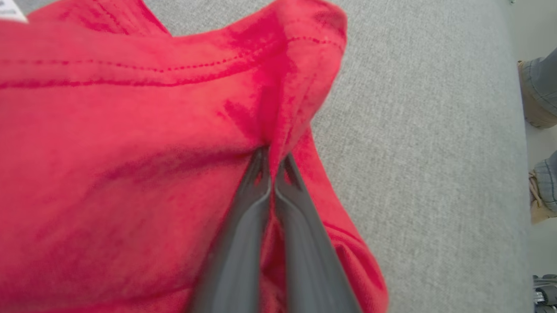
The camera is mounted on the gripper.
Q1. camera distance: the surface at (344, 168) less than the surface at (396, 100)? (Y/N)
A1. Y.

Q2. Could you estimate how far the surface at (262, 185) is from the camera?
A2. 3.3 inches.

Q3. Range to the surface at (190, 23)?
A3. 5.0 inches.

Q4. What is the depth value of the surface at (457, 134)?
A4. 5.8 inches.

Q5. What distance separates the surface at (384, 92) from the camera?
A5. 5.5 inches.

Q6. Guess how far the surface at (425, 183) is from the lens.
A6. 4.9 inches.

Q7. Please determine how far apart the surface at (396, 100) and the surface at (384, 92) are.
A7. 0.3 inches.

